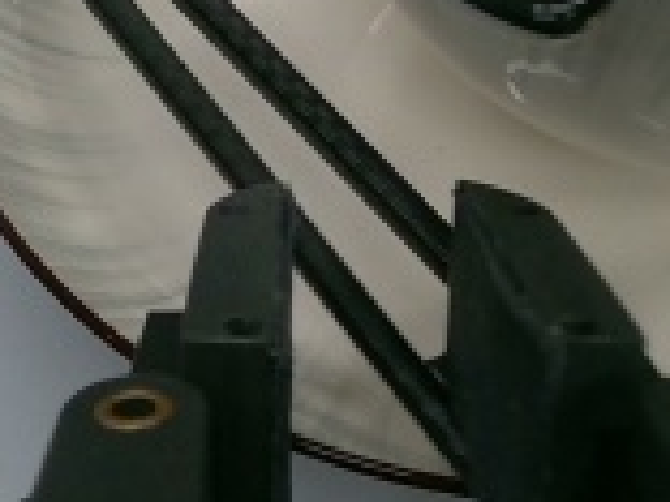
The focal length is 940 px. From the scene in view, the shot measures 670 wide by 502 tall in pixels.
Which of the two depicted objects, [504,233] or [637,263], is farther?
[637,263]

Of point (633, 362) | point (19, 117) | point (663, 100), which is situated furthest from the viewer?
point (19, 117)

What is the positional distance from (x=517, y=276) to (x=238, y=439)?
1.09 inches

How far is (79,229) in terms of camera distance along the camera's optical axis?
131 mm

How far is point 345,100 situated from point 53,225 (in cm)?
5.9

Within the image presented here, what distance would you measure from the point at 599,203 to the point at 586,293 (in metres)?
0.08

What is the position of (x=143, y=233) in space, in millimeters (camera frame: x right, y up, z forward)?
(-30, 3, 143)

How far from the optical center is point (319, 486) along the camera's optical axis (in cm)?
13.5

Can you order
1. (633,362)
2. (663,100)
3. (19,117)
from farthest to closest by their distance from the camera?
(19,117) → (663,100) → (633,362)

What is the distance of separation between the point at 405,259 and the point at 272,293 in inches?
2.64

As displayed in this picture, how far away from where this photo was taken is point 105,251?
5.16 inches

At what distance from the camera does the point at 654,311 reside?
5.58 inches

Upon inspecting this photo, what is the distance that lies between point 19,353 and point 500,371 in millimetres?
88

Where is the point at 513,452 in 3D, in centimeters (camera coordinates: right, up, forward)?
(1.5, -1.7, 7.9)

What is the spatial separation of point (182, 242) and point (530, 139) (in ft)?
0.20

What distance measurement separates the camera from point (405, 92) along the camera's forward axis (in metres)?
0.16

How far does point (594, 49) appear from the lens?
100 mm

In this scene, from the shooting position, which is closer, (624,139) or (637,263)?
(624,139)

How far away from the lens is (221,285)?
0.254ft

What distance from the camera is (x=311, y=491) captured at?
0.14 meters

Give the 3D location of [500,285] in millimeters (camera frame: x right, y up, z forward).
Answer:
(14, -3, 82)

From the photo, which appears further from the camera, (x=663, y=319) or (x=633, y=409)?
(x=663, y=319)

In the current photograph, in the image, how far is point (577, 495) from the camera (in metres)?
0.07
